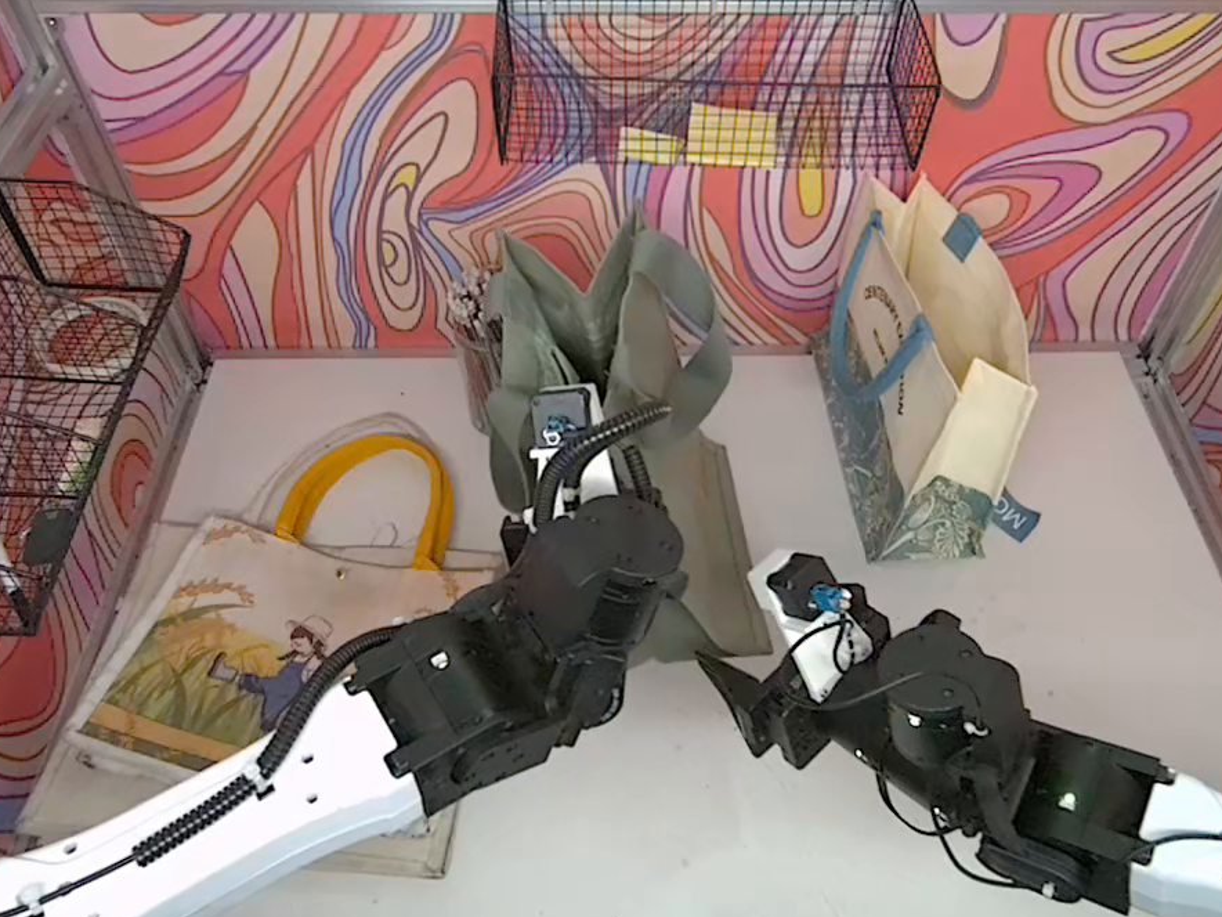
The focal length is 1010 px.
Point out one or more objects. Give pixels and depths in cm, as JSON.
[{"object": "yellow sticky notes", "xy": [712, 134], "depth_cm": 93.4}]
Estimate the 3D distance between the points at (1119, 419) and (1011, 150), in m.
0.344
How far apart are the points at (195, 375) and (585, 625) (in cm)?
93.5
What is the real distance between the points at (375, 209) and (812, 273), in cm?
50.4
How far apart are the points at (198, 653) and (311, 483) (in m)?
0.221
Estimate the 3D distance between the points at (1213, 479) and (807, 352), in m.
0.487
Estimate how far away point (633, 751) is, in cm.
92.2
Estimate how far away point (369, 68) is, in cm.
99.5
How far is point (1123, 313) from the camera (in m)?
1.243
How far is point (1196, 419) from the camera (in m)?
1.215
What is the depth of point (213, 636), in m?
0.948
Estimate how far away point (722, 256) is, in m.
1.174
